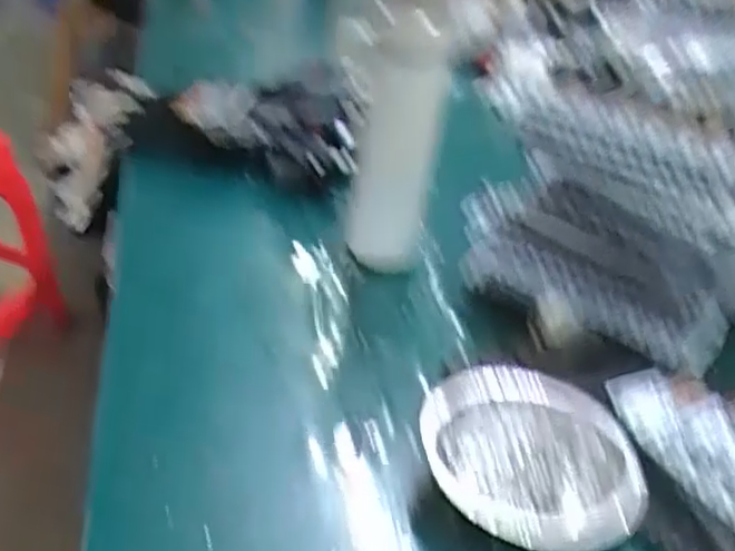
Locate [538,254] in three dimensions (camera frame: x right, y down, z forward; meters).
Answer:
(0.140, -0.017, 0.648)

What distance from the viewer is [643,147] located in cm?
57.6

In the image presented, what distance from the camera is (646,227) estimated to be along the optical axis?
0.59 m

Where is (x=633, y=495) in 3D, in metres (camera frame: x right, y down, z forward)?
(0.152, 0.127, 0.456)

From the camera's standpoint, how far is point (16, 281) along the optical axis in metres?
1.71

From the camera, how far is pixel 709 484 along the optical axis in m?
0.46

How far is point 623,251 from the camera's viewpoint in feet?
1.99

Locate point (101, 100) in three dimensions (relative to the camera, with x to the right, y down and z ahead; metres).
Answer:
(-0.342, -0.225, 0.961)

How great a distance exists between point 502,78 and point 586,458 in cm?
67.3

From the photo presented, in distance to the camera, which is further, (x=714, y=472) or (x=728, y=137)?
(x=728, y=137)

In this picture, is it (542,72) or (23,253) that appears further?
(23,253)

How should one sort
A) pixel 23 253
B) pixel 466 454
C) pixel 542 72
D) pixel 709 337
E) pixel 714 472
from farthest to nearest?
pixel 23 253 → pixel 542 72 → pixel 709 337 → pixel 466 454 → pixel 714 472

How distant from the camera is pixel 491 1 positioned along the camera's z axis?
3.646 feet

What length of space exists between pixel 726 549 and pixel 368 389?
254 millimetres

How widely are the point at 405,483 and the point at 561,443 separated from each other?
0.11 metres

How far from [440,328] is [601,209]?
166 mm

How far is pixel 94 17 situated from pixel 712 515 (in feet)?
5.90

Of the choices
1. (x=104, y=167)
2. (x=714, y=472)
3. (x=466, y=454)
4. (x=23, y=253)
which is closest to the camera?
(x=714, y=472)

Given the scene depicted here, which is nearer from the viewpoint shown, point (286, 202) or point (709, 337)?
point (709, 337)

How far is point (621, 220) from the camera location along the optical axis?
601 mm

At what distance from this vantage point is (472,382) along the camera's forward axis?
52.7 cm

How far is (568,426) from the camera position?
52.4 centimetres

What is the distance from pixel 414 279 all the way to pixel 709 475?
314mm
